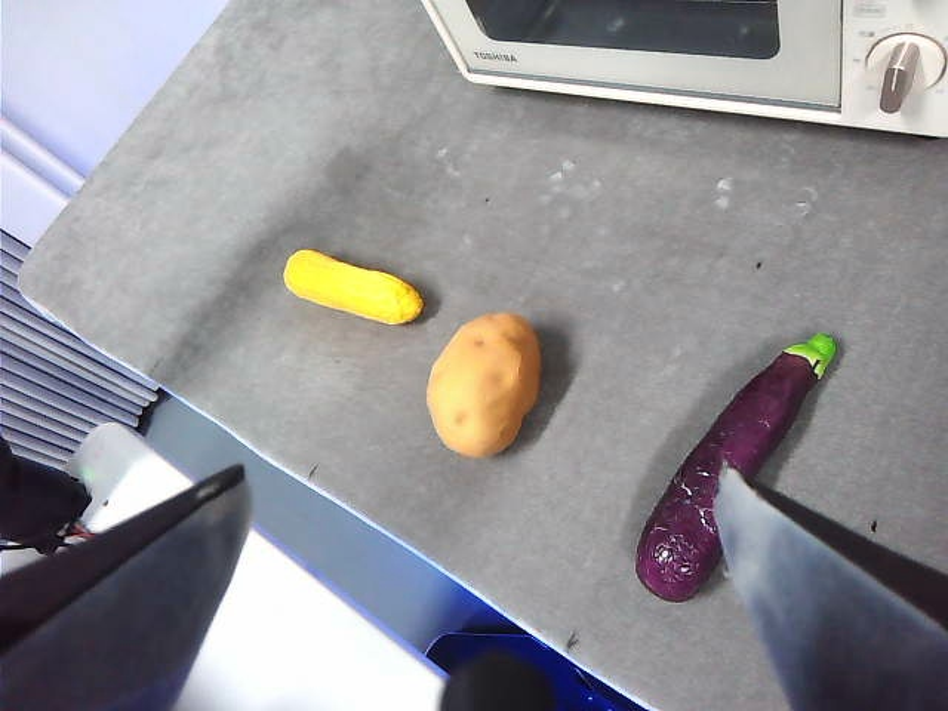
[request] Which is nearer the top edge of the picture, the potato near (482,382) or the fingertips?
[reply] The potato near (482,382).
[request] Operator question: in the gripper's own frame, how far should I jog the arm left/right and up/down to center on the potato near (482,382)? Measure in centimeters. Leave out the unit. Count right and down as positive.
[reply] [-0.2, 8.4]
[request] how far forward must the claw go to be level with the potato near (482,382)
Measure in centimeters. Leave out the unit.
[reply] 23.9
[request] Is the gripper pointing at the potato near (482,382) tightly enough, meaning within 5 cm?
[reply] No.
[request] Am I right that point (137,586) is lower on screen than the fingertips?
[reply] Yes.
